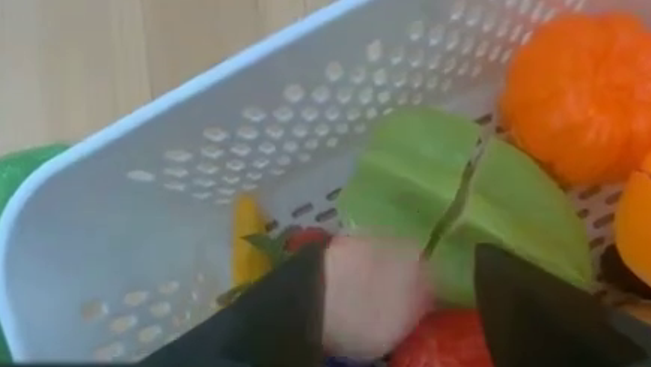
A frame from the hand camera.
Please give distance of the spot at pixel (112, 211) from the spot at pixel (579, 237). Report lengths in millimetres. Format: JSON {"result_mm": 128}
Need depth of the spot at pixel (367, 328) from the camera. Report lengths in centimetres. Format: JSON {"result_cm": 13.2}
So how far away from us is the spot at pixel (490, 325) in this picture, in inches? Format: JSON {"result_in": 3.7}
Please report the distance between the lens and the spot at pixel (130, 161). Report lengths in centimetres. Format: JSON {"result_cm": 11.2}
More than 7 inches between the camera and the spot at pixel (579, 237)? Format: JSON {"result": false}
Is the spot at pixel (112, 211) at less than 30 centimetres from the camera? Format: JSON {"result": true}
